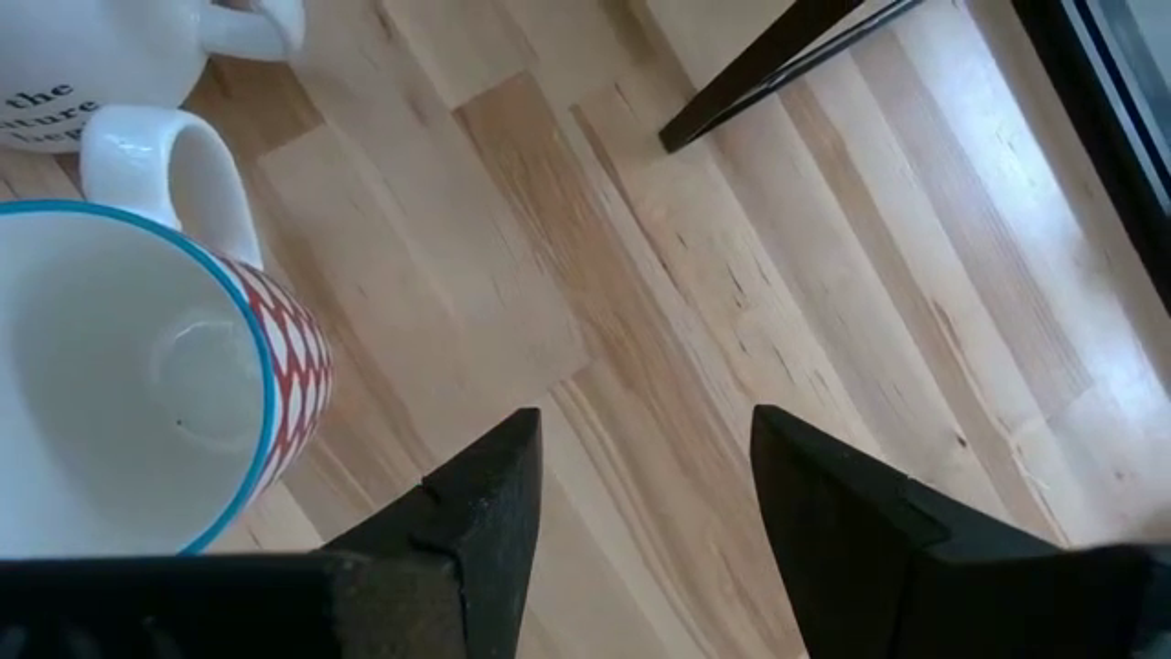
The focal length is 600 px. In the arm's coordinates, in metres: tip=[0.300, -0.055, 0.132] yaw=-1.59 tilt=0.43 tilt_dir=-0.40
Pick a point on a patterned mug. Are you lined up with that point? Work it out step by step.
Patterned mug: at (128, 387)
Spot straight below the gripper: (564, 385)
Error right in the image ≈ -0.159 m
Error up in the image ≈ 0.002 m
Image right, in the arm's axes = (cos(yaw), sin(yaw)) = (cos(-1.59), sin(-1.59)) = (-0.019, -1.000)
Image up, in the arm's axes = (-sin(yaw), cos(yaw)) = (1.000, -0.019)
Move = error right × image right + error up × image up = -0.159 × (-0.019, -1.000) + 0.002 × (1.000, -0.019) = (0.005, 0.159) m
New position = tip + move = (0.300, -0.055) + (0.005, 0.159) = (0.305, 0.104) m
Distance to move = √(0.005² + 0.159²) = 0.159 m
Lined up (within 0.02 m)? 0.159 ≥ 0.02, so no
